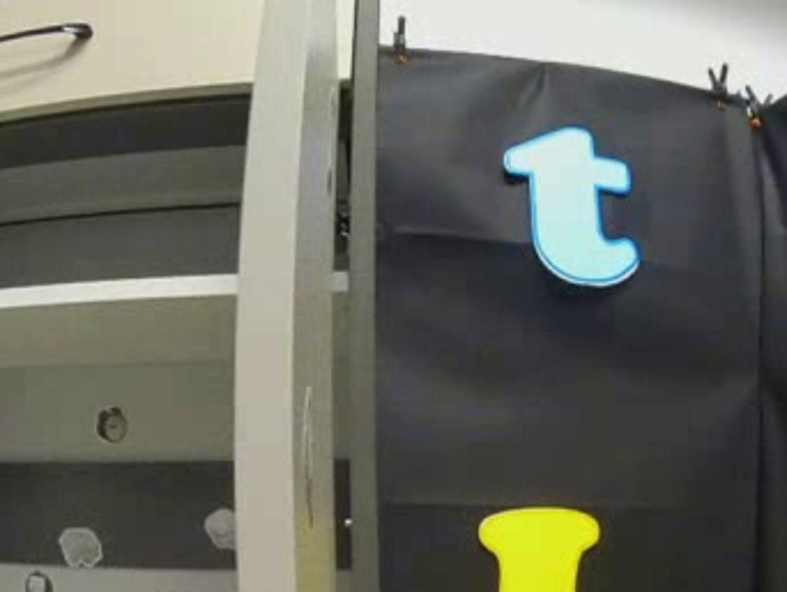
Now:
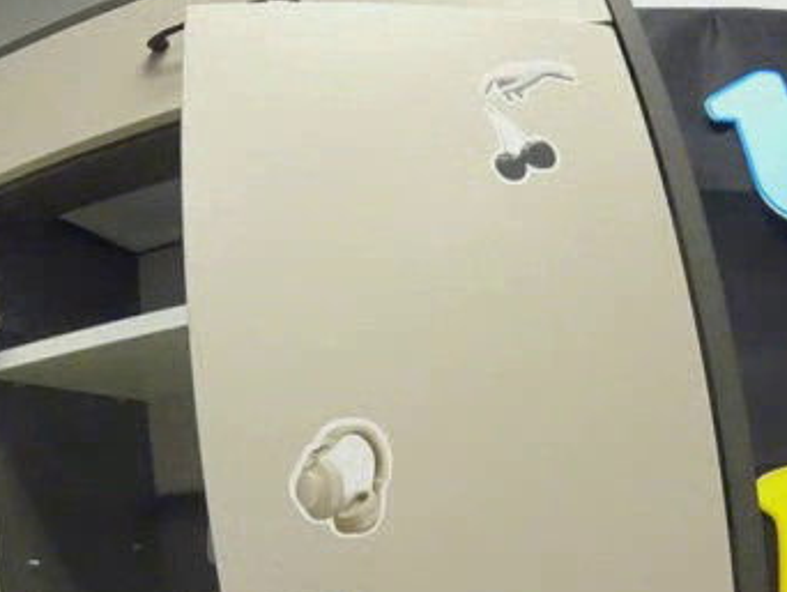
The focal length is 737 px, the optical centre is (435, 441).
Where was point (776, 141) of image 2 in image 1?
[566, 199]
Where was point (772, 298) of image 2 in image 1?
[520, 348]
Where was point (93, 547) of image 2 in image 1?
out of view
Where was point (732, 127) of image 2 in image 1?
[526, 181]
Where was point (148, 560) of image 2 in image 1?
out of view
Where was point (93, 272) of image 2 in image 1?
out of view
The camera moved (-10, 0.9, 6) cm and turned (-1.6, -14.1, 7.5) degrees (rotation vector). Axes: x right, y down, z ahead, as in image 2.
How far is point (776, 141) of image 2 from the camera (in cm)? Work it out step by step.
Match in image 1: (566, 199)
Lens distortion: too large to triangulate
Depth ~ 89.5 cm
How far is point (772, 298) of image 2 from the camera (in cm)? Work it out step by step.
Match in image 1: (520, 348)
Lens distortion: too large to triangulate
Depth ~ 90.1 cm
